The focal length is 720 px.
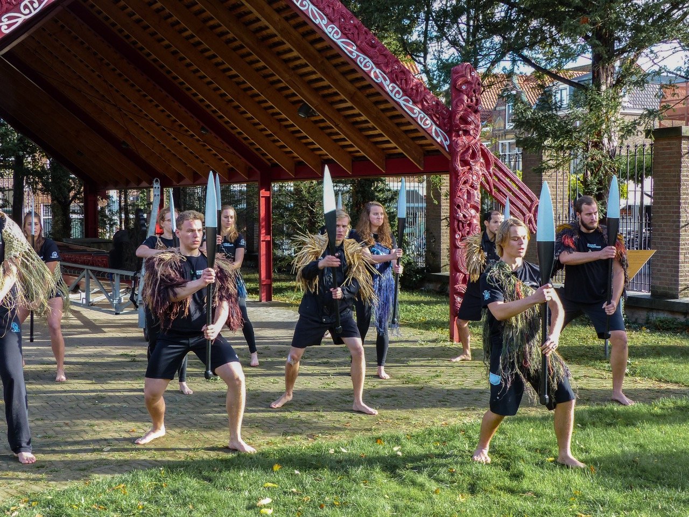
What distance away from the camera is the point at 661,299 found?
1139 centimetres

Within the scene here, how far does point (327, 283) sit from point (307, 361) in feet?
9.57

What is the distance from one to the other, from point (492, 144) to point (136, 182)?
9.49 metres

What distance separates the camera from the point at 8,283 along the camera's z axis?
492 cm

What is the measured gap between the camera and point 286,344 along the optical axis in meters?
10.1

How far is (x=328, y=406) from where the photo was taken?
6699mm

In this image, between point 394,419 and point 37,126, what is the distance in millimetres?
15697

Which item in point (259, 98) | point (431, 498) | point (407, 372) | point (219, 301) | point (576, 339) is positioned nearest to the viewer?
point (431, 498)

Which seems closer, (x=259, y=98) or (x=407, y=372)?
(x=407, y=372)

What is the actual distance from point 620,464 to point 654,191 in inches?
302

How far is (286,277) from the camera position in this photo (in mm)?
20891

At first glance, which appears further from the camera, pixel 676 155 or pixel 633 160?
pixel 633 160

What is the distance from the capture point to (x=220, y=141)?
14.6 metres

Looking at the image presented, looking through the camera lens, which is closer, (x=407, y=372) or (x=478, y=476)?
(x=478, y=476)

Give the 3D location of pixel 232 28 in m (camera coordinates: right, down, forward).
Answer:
(-1.68, -3.44, 10.83)

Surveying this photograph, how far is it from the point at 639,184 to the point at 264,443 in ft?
38.6

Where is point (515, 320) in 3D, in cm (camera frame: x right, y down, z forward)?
(109, 40, 463)

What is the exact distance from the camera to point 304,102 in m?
12.1

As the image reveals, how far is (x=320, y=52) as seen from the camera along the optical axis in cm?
1054

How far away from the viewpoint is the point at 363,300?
7.27 metres

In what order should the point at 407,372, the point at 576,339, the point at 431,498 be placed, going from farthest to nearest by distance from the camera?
the point at 576,339
the point at 407,372
the point at 431,498

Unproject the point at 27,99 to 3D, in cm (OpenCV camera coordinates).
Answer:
(-766, -384, 1747)

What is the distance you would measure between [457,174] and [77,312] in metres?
7.59
